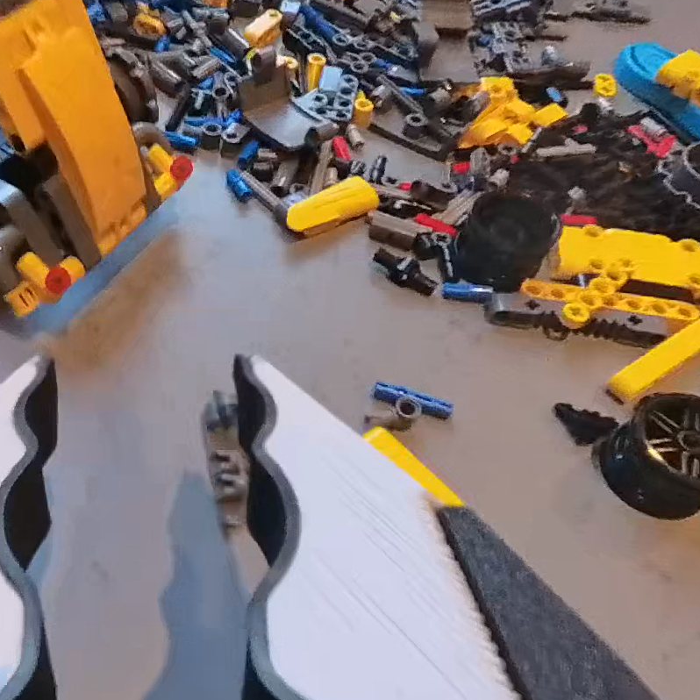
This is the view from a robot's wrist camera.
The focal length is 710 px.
### Of point (408, 389) and point (0, 75), which one is farther from the camera?
Point (408, 389).

### I want to know how far point (359, 26) is from the camera. Give it in centimetres.
35.3 centimetres.

### Could you estimate how far point (536, 545) is from the camera in centimetres?
21.4 centimetres.

### Could you estimate how far point (560, 65) is from the camera in centimetres?
36.3 centimetres.

### Report the depth value at point (160, 589). Give it in centimetres.
17.7 centimetres.

### If you stretched a string from point (0, 75) straight to point (536, 545), how long would it be in centimetres?
19.5 centimetres.

